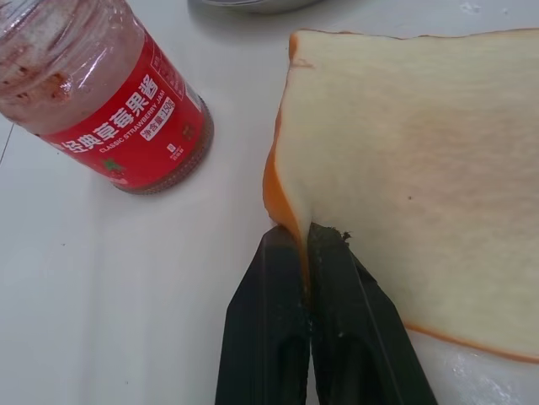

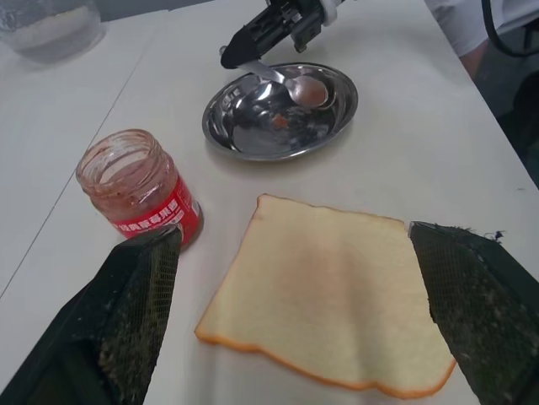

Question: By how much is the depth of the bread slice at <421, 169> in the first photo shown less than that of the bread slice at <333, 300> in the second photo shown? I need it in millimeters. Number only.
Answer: 87

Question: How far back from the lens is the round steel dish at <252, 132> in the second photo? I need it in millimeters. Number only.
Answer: 305

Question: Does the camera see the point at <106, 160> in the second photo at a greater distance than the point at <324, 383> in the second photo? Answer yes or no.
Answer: Yes

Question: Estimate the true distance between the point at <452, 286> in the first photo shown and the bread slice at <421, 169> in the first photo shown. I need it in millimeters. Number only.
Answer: 36

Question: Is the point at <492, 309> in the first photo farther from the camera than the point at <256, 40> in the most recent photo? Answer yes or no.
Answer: No

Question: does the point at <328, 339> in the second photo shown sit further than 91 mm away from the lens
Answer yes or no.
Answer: Yes

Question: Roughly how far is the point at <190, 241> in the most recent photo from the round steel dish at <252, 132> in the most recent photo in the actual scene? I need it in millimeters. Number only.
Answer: 119

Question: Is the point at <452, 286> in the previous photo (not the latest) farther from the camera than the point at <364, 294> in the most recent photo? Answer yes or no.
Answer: No

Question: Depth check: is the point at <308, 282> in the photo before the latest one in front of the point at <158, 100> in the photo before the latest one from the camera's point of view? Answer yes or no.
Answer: Yes

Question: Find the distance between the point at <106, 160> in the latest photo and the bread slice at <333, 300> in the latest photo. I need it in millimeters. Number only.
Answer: 157

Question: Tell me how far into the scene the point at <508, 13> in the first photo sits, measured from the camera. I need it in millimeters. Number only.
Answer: 126

